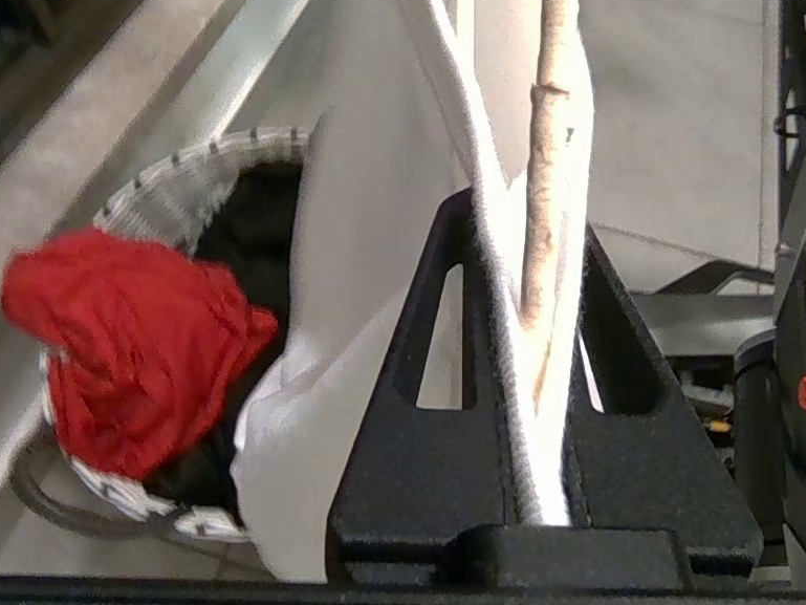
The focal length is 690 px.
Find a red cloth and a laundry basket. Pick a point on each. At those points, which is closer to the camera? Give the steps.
Red cloth: pixel (154, 325), depth ≈ 53.9 cm
Laundry basket: pixel (158, 210), depth ≈ 68.2 cm
Comparison: 53.9 < 68.2
Closer to the camera: red cloth
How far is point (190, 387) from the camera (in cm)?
54.0
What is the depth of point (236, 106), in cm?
103.1
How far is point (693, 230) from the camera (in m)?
1.087
